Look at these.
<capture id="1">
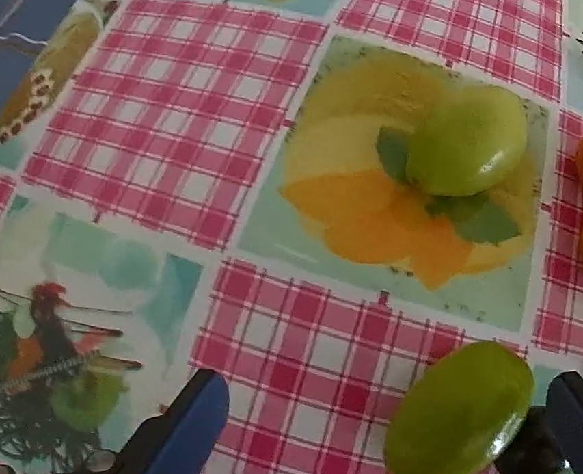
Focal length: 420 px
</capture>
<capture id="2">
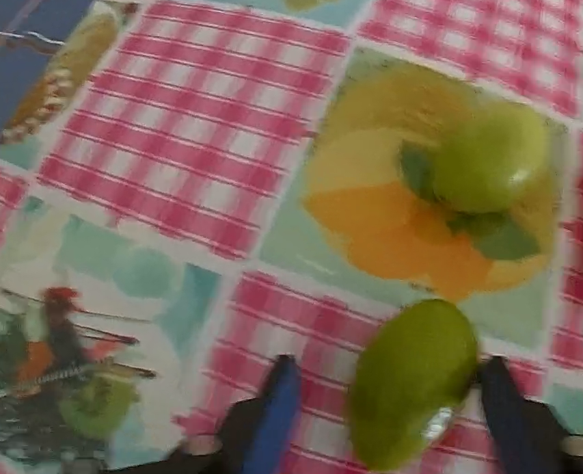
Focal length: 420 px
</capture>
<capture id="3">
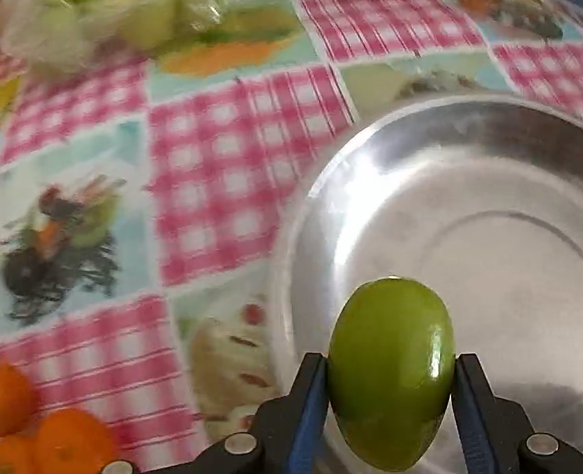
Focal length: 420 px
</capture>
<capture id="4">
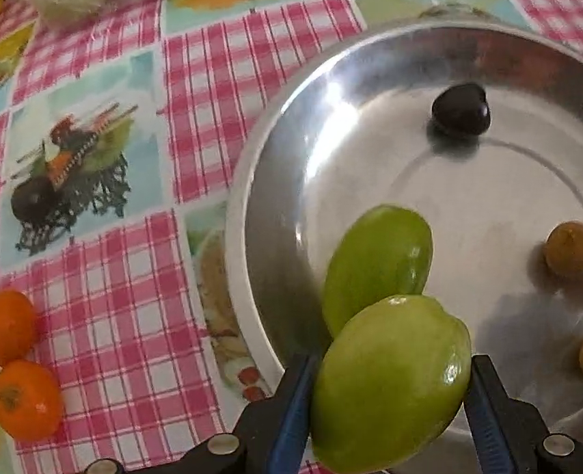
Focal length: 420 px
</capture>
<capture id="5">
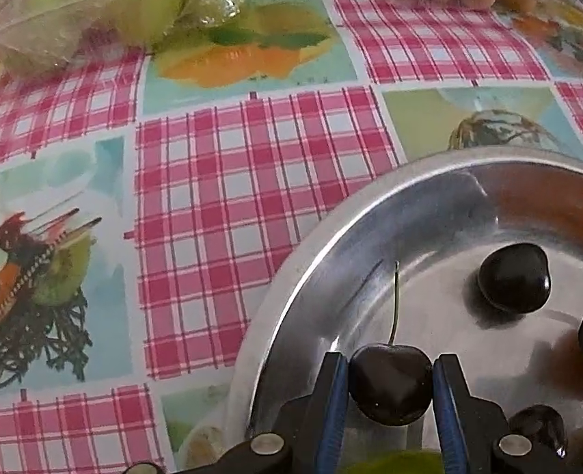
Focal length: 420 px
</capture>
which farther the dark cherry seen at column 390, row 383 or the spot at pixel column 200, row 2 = spot at pixel column 200, row 2
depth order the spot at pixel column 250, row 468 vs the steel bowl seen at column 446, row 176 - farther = steel bowl seen at column 446, row 176
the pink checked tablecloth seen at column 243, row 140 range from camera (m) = 0.19
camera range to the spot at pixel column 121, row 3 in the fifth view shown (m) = 0.19
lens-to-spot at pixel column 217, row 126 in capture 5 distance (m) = 0.19
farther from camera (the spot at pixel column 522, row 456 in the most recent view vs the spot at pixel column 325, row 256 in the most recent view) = spot at pixel column 325, row 256 in the most recent view
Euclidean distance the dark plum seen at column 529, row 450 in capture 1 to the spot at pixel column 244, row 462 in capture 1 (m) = 0.10
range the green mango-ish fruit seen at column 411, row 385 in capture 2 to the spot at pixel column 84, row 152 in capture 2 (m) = 0.17
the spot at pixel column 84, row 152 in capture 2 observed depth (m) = 0.18
